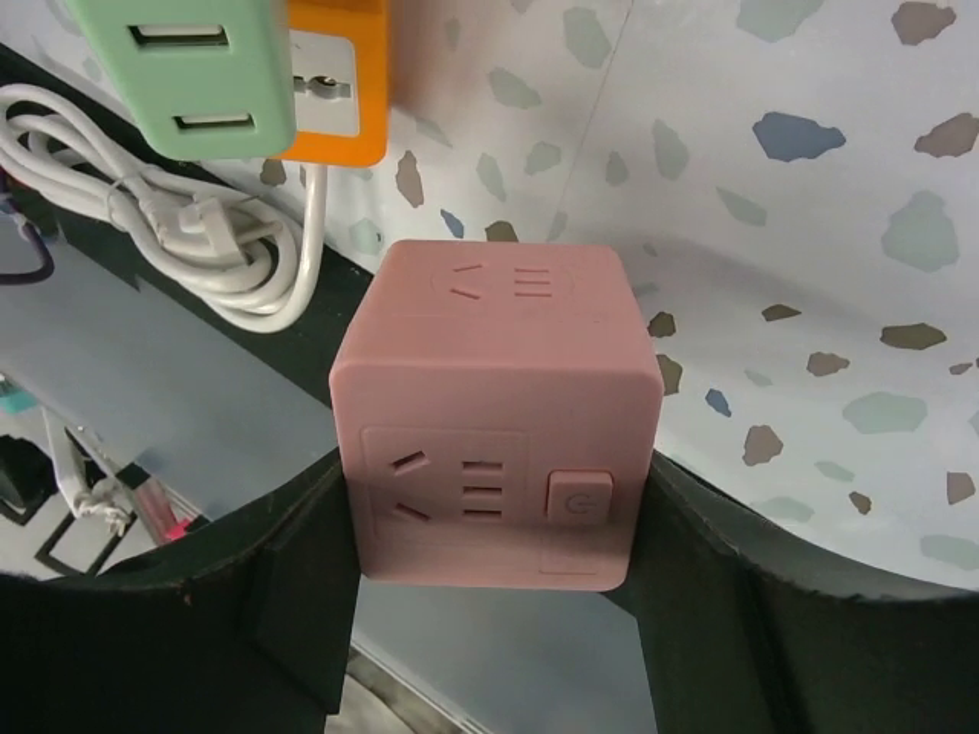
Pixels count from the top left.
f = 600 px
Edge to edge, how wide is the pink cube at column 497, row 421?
5.8 cm

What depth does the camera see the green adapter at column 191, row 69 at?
9.0 cm

